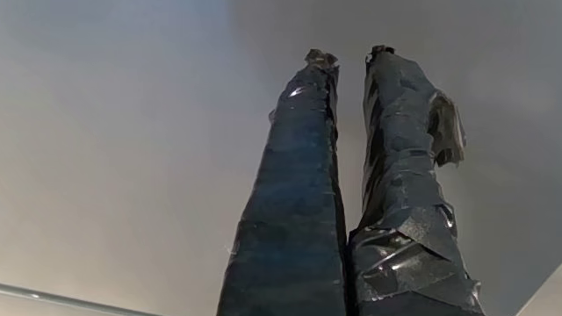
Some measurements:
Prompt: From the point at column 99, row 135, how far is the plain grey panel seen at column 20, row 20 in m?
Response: 0.081 m

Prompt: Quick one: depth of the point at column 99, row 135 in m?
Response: 0.337 m

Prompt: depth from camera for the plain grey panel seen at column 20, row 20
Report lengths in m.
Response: 0.284 m

